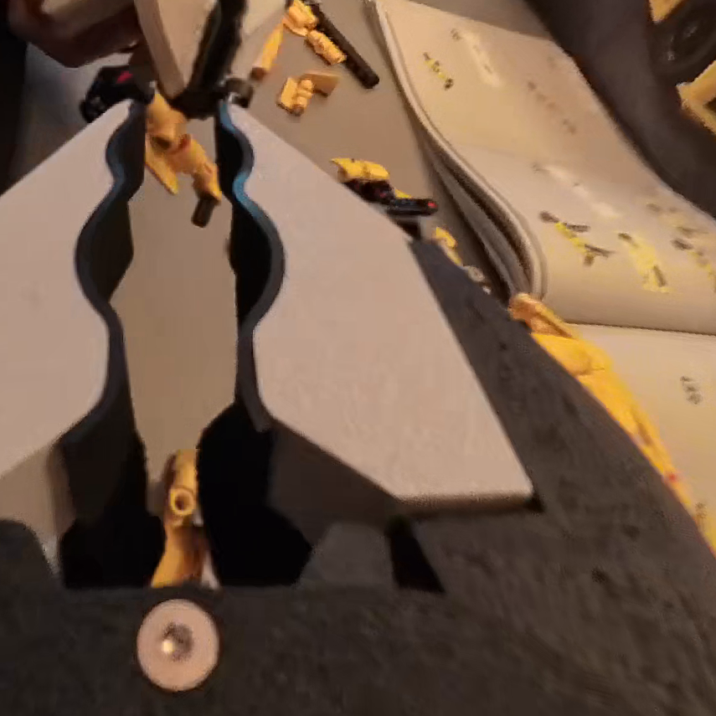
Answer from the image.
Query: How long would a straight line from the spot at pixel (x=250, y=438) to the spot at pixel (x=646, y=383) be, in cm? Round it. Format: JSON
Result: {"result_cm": 20}
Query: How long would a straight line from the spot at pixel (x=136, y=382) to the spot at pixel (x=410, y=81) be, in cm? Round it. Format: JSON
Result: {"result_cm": 28}
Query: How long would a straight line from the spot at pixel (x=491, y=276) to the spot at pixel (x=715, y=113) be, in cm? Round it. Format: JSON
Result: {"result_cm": 24}
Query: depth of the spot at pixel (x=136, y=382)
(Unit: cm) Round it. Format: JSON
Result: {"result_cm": 24}
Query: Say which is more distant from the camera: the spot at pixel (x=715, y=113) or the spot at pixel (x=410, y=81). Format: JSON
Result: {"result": "spot at pixel (x=715, y=113)"}
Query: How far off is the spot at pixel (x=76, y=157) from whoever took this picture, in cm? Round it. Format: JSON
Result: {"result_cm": 10}
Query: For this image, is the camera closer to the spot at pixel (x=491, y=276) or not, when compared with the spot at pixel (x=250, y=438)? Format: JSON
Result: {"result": false}
